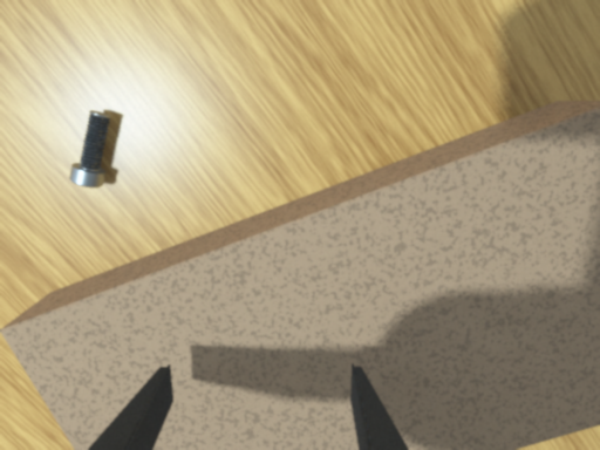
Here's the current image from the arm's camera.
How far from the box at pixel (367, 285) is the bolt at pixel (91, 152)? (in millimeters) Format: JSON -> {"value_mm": 115}
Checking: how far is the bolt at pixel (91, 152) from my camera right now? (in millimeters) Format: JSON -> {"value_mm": 170}
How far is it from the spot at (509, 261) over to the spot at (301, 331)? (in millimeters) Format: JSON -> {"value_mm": 76}
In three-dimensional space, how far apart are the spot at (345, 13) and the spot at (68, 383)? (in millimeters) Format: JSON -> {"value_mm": 173}
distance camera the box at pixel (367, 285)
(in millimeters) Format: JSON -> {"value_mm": 155}
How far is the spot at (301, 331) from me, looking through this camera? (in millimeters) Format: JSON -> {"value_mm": 160}
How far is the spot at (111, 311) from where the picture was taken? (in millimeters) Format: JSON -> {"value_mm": 159}
